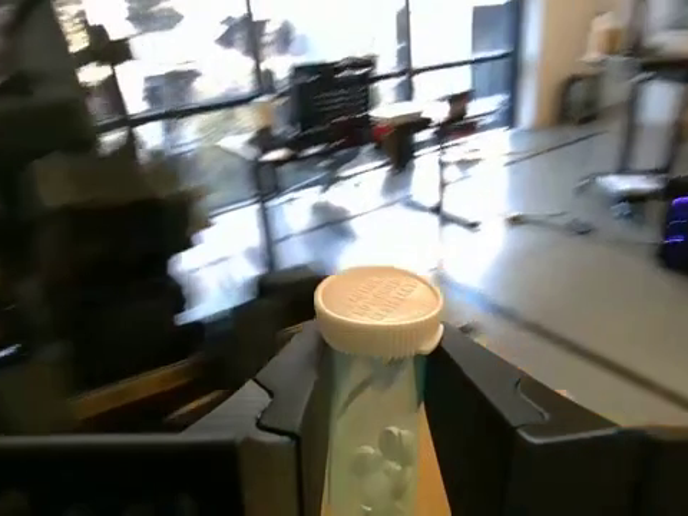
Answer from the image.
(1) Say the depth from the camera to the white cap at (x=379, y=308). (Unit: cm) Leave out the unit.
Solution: 9.1
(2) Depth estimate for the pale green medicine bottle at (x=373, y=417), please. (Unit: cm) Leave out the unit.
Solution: 9.5
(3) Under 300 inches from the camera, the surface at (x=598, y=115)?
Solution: yes
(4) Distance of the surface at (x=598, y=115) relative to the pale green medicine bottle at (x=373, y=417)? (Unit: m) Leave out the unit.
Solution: 5.735
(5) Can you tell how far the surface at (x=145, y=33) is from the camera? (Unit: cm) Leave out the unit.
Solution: 316.5
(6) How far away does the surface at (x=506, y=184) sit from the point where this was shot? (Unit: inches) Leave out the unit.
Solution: 147.3
